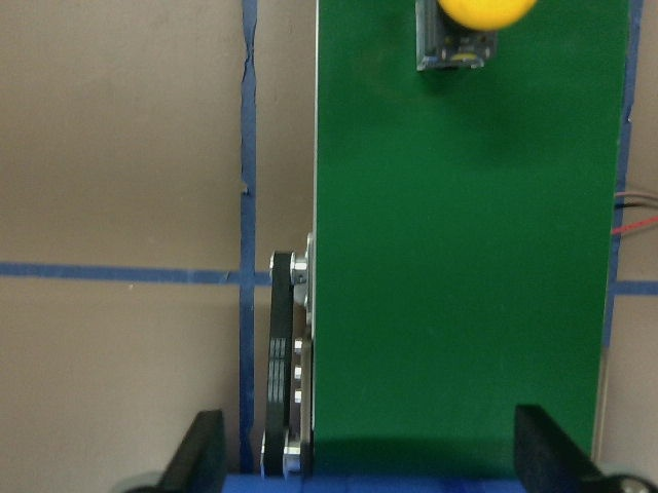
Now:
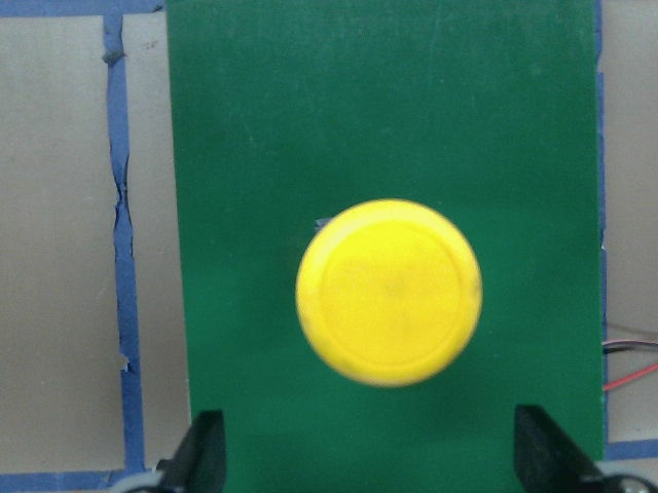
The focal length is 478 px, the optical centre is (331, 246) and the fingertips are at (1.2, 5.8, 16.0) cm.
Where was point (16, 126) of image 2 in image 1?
out of view
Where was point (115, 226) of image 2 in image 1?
[243, 78]
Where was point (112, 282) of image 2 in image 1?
[238, 124]
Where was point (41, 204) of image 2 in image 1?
[186, 58]
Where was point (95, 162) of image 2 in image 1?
[230, 26]
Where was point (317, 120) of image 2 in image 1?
out of view
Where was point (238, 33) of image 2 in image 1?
out of view
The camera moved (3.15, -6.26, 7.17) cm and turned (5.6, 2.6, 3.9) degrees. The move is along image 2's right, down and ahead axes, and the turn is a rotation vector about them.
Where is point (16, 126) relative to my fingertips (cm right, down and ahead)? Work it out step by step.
Match in image 1: out of view, so can't triangulate
Depth by eye ≈ 23.6 cm
Right of the camera = (x - centre x) * depth / focal length = (16 - 331) * 23.6 / 478 = -15.6 cm
Down from the camera = (y - centre y) * depth / focal length = (126 - 246) * 23.6 / 478 = -5.9 cm
From the fingertips = (right, down, depth) - fingertips = (-15.6, -5.9, 23.6) - (1.2, 5.8, 16.0) = (-16.8, -11.7, 7.6) cm
Between the fingers? no
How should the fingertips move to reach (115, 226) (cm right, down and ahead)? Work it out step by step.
Match in image 1: (243, 78)
Lens distortion: small
Without the rotation = (243, 78) rotated by (-5.6, -2.6, -3.9) degrees = (214, 134)
Parallax in x = 214 - 115 = 99 px
Pixels from centre = 214 - 331 = -117 px
Depth = (focal length * move right - pixels from centre * move ahead) / parallax = (478 * 3.15 - (-117) * 7.17) / 99 = (1505.7 - (-838.89)) / 99 = 2344.59 / 99 = 23.7 cm
Right of the camera = (x - centre x) * depth / focal length = (115 - 331) * 23.7 / 478 = -10.7 cm
Down from the camera = (y - centre y) * depth / focal length = (226 - 246) * 23.7 / 478 = -1.0 cm
From the fingertips = (right, down, depth) - fingertips = (-10.7, -1.0, 23.7) - (1.2, 5.8, 16.0) = (-11.9, -6.8, 7.7) cm
Between the fingers? no
